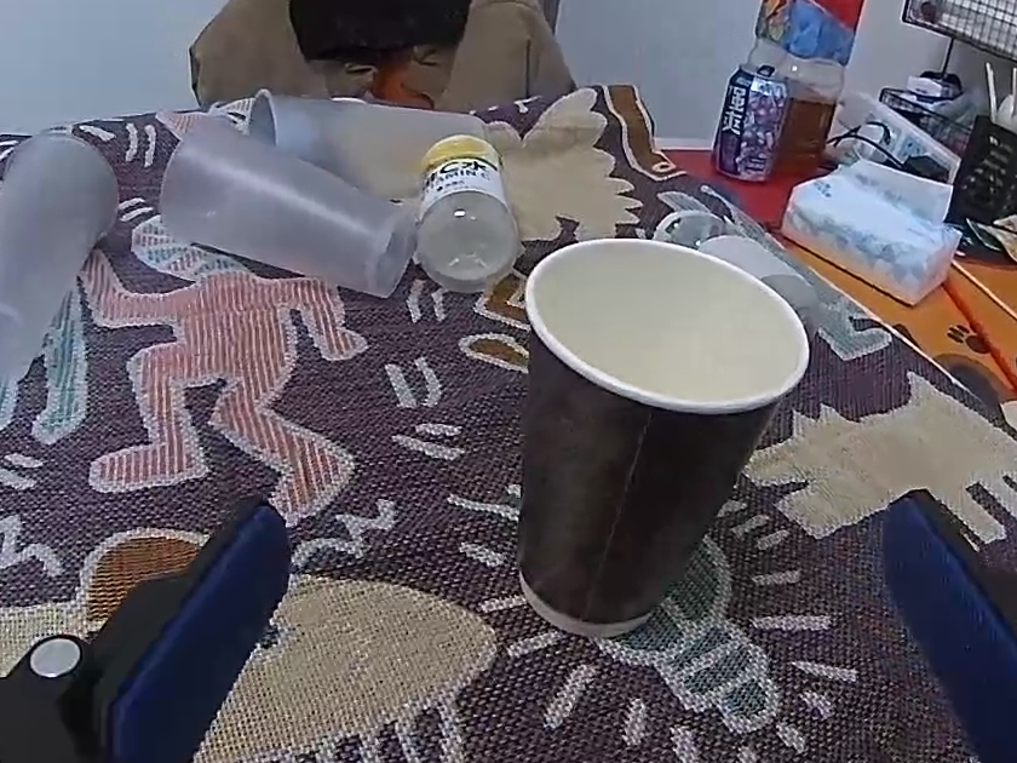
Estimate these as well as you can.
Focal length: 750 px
To find the patterned table cloth at column 342, row 486 in a copy of this photo rotated 180 degrees, should you look on the left or right?
Answer: Right
Looking at this photo directly, which side of the picture is the patterned table cloth at column 342, row 486 on, right or left?
Answer: Left
